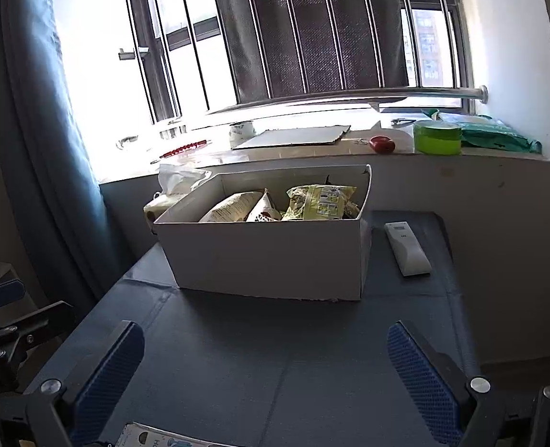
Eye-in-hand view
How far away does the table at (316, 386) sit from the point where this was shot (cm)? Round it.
About 26 centimeters.
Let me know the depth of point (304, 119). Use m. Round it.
Estimated at 0.96 meters.
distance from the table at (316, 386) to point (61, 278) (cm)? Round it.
About 86 centimeters.
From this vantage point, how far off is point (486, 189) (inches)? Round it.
The depth is 19 inches.
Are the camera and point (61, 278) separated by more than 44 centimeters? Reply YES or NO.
YES
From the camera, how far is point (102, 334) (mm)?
Depth: 369 millimeters.
